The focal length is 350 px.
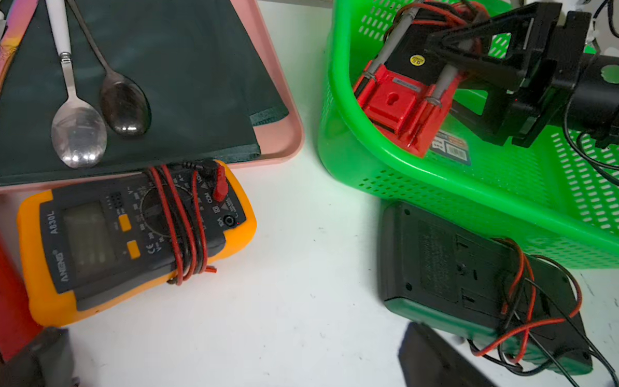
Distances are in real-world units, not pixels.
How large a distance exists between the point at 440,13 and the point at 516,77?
0.102 m

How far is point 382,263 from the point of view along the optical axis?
0.316 m

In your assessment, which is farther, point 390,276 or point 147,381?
point 390,276

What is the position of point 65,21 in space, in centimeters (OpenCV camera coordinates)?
(-21.1, -13.8, 25.2)

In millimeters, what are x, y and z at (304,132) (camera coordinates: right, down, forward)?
(-7, -54, 329)

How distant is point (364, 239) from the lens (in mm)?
330

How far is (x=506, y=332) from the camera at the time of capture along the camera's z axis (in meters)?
0.310

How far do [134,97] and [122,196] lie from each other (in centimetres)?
9.6

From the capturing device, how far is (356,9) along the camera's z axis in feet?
1.278

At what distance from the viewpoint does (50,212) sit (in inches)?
6.97

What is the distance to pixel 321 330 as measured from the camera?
0.278m

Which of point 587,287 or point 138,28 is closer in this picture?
point 138,28

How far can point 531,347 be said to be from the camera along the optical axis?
0.319 m

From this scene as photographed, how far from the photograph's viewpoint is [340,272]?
305 mm

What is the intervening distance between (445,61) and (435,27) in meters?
0.037

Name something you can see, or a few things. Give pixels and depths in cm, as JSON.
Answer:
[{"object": "perforated plastic basket", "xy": [446, 203], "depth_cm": 32.4}, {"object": "yellow-cased rectangular meter", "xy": [134, 235], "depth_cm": 19.4}, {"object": "boxy multimeter", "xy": [403, 107], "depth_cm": 31.6}, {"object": "barcode sticker", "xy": [449, 149], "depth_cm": 42.0}]

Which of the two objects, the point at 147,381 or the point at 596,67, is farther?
the point at 596,67

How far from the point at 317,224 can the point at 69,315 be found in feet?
0.643
